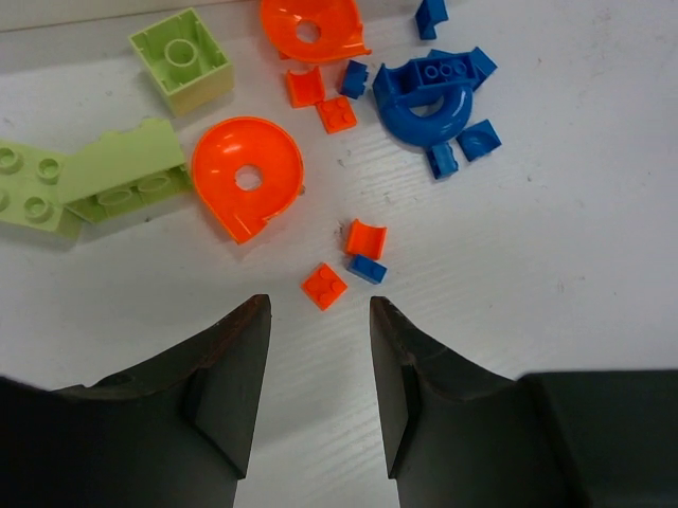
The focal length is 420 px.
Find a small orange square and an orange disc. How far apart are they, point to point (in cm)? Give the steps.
Small orange square: pixel (323, 287), depth ≈ 19.1 cm
Orange disc: pixel (246, 176), depth ≈ 19.2 cm
Gap across the image ≈ 6.3 cm
Depth gap = 19.2 - 19.1 = 0.1 cm
Total distance = sqrt(gap across the image^2 + depth gap^2) = sqrt(6.3^2 + 0.1^2) = 6.3 cm
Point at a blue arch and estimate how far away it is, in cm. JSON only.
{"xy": [429, 95], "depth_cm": 20.6}
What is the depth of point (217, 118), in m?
0.197
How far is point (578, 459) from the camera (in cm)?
3.0
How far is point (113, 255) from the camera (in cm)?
17.9
